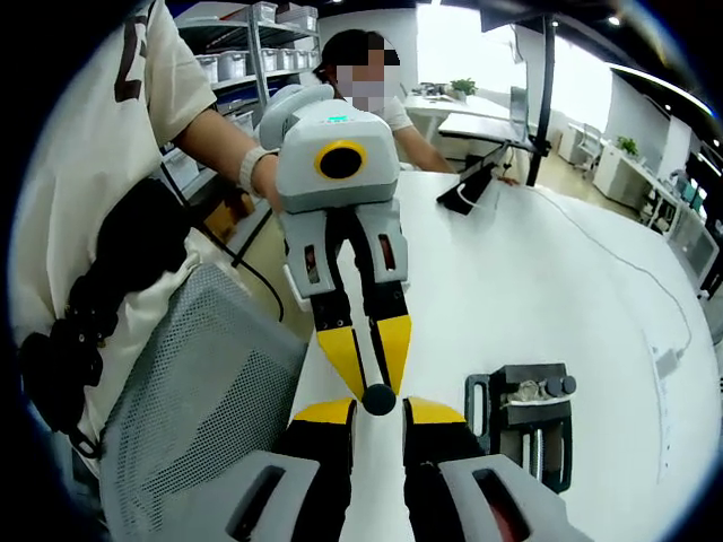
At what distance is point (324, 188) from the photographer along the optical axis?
13.2cm

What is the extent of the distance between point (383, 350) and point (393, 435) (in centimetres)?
13.5

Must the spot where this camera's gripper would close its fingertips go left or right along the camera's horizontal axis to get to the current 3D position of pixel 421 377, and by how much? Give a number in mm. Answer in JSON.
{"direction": "right", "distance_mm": 48}

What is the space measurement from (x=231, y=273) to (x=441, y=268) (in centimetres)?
28.0

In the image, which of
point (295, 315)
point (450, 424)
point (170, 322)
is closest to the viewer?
point (450, 424)

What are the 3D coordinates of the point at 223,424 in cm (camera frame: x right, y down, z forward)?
(-15.6, 14.3, 18.0)

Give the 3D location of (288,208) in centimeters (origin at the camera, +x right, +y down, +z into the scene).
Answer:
(-5.5, -5.0, 14.2)

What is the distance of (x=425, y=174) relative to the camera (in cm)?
55.4

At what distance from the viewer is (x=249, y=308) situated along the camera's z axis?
224 millimetres

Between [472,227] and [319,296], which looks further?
[472,227]

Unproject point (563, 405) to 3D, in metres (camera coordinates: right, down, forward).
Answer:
(0.185, 0.118, 0.157)

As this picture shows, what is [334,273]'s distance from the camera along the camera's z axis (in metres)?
0.149

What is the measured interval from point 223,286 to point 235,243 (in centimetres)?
150.4

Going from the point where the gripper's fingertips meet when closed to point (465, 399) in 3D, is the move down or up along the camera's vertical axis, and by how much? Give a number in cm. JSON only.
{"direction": "down", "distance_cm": 5.8}

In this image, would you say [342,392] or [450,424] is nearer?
[450,424]

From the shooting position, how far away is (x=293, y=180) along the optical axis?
0.395ft

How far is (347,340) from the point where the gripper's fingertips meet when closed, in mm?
37

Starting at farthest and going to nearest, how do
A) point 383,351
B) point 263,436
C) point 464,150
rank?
point 464,150, point 263,436, point 383,351

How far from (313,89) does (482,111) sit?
2.313 meters

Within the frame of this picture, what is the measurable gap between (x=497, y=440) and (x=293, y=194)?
26.5 centimetres

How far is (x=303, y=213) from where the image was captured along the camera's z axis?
151 millimetres

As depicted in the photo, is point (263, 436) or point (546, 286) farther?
point (546, 286)

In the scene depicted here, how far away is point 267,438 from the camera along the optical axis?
0.215 metres

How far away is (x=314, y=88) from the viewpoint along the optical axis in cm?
11.0

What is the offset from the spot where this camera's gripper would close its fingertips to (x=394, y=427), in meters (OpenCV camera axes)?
(0.017, 0.081, 0.085)

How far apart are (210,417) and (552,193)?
2.753 ft

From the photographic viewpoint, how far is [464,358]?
0.253 meters
